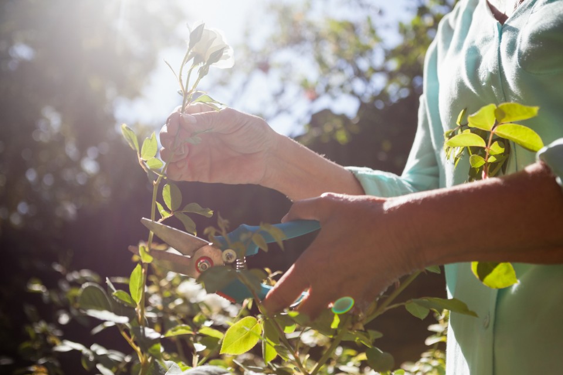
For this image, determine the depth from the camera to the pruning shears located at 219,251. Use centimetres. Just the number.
71.5
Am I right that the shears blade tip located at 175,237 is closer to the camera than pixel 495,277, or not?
No
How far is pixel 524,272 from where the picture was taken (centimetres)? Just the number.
71.0
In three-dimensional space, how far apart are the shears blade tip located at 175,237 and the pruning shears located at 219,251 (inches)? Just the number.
1.7
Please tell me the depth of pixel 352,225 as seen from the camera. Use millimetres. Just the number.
590
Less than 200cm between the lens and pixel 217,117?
Yes
